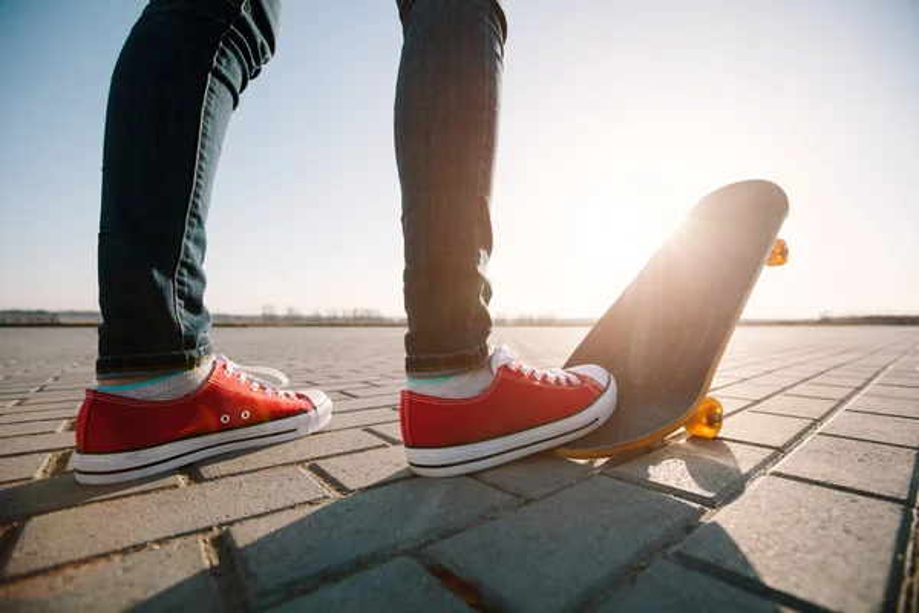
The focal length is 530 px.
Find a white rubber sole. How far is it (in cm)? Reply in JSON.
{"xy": [196, 449], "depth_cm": 56.5}
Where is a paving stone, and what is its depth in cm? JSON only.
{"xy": [353, 532], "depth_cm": 40.5}
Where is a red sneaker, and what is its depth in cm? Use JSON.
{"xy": [190, 423], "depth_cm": 56.1}
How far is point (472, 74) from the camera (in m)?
0.518
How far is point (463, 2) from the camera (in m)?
0.527
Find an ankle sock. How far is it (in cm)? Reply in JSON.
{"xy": [163, 385], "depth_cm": 53.8}
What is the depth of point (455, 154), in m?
0.512
